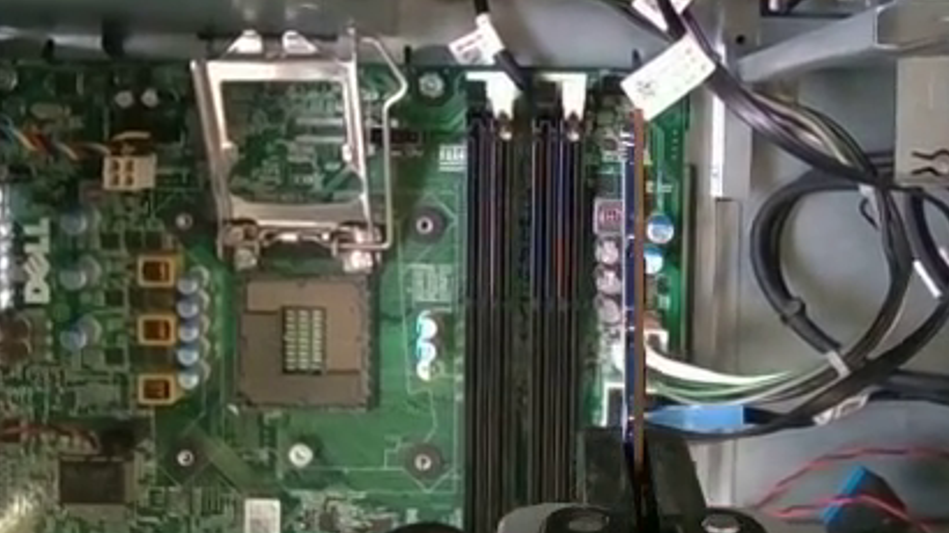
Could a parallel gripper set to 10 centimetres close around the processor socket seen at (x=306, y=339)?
Yes.

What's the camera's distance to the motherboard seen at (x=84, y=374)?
28.8 centimetres.

